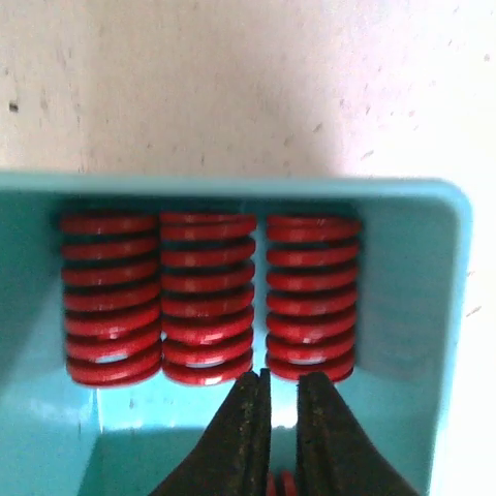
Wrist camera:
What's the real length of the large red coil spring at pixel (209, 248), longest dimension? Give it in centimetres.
5.1 centimetres

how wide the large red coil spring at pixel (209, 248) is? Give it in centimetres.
2.7 centimetres

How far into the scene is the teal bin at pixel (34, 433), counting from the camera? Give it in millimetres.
113 millimetres

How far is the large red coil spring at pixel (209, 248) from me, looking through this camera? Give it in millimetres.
116 millimetres

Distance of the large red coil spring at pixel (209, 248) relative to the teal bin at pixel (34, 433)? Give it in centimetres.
7.2 centimetres

